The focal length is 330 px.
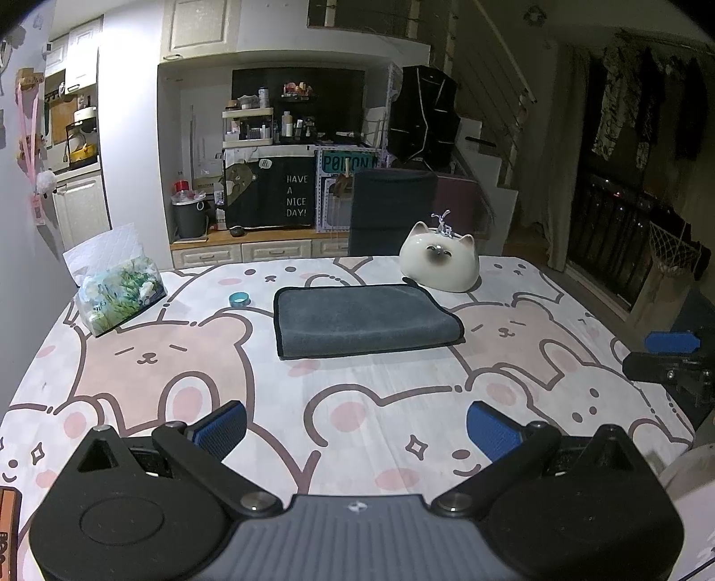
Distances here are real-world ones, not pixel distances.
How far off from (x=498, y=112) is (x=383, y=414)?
2.493 metres

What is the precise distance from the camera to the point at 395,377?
47.1 cm

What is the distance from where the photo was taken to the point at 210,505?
5.5 centimetres

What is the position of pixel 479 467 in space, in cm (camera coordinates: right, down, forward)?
(14.8, 16.8, 35.6)

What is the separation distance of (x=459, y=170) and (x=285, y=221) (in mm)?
1295

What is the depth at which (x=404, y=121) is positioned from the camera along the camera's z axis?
71.61 inches

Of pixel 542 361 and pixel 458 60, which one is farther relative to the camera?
pixel 458 60

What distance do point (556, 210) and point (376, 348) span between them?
3058 mm

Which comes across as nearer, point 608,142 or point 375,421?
point 375,421

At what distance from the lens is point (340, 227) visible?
224.8cm

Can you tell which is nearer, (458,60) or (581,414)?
(581,414)

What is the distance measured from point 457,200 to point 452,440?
6.540 ft

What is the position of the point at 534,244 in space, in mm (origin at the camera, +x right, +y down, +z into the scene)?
(1660, -762, 2732)

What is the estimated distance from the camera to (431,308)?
23.59 inches

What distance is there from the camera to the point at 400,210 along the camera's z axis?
138.1 cm

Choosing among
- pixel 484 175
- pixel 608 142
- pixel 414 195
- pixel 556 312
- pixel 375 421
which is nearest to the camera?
pixel 375 421

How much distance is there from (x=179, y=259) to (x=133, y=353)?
190.0 centimetres

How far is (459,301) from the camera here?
655 millimetres

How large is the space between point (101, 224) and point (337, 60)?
77.27 inches

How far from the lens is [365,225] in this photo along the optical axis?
1.378 metres

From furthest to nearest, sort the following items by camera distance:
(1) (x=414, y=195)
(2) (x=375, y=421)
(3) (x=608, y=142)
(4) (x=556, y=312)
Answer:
(3) (x=608, y=142), (1) (x=414, y=195), (4) (x=556, y=312), (2) (x=375, y=421)

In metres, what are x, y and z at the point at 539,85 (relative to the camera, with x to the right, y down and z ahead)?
(1.666, -2.192, 2.096)

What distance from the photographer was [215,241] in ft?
6.823
